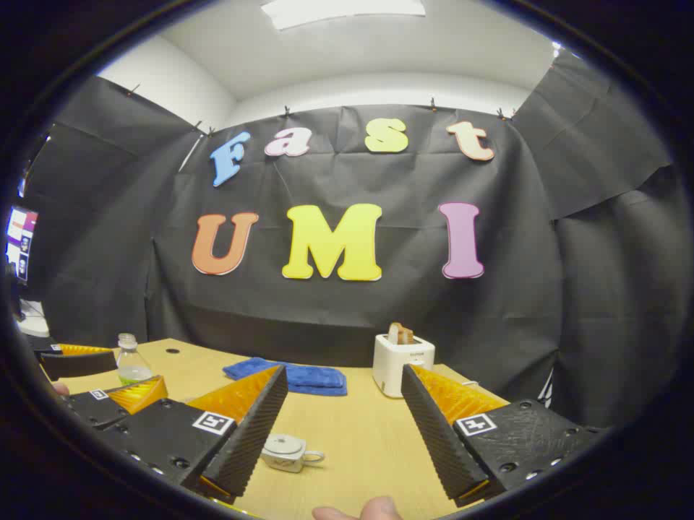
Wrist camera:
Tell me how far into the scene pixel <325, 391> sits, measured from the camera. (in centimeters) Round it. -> 52 cm
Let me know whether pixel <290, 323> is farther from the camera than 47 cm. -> yes
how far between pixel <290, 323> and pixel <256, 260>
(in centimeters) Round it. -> 31 cm
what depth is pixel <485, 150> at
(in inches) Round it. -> 31 in
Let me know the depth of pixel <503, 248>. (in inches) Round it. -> 28 in
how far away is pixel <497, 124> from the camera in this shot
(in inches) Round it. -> 32 in
